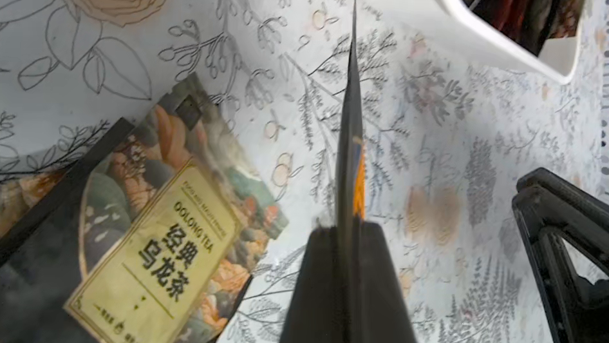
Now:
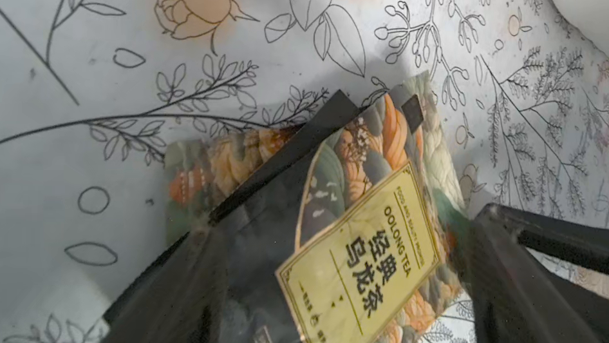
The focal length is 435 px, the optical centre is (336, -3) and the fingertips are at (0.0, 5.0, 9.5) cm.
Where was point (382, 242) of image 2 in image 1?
[177, 235]
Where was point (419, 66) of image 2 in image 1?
[215, 77]
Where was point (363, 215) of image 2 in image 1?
[152, 219]
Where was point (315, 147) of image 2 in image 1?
[84, 179]
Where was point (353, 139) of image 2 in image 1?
[127, 157]
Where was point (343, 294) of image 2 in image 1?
[145, 294]
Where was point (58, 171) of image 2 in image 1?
out of view
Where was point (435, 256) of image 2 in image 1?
[236, 224]
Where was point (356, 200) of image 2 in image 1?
[142, 210]
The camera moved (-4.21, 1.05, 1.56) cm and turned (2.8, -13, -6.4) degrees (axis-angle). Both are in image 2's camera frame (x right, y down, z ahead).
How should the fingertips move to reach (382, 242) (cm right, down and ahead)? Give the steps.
Same point in image 1: (177, 235)
Lens distortion: small
Corrected for the turn = (177, 235) rotated by (-2.8, 13, 6.4) degrees = (254, 234)
Parallax in x = 254 - 382 = -128 px
Pixels from centre = 254 - 336 = -82 px
Depth = (focal length · move right - pixels from centre · move ahead) / parallax = (435 · (-4.21) - (-82) · 1.56) / (-128) = (-1831.35 - (-127.92)) / (-128) = -1703.43 / (-128) = 13.3 cm
Right of the camera ≈ 1.4 cm
Down from the camera ≈ 7.0 cm
Offset = (right, down, depth) - fingertips = (1.4, 7.0, 13.3) - (0.0, 5.0, 9.5) = (1.4, 2.0, 3.8) cm
Would the fingertips close on that exact spot? no
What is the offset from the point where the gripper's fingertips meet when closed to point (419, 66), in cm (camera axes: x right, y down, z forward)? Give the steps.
Same point in image 1: (215, 77)
Lens distortion: small
Corrected for the turn = (215, 77) rotated by (-2.8, 13, 6.4) degrees = (307, 88)
Parallax in x = 307 - 419 = -112 px
Pixels from centre = 307 - 336 = -29 px
Depth = (focal length · move right - pixels from centre · move ahead) / parallax = (435 · (-4.21) - (-29) · 1.56) / (-112) = (-1831.35 - (-45.24)) / (-112) = -1786.11 / (-112) = 15.9 cm
Right of the camera = (x - centre x) · depth / focal length = (419 - 336) · 15.9 / 435 = 3.0 cm
Down from the camera = (y - centre y) · depth / focal length = (66 - (-3)) · 15.9 / 435 = 2.5 cm
Offset = (right, down, depth) - fingertips = (3.0, 2.5, 15.9) - (0.0, 5.0, 9.5) = (3.0, -2.5, 6.4) cm
Would the fingertips close on that exact spot? no
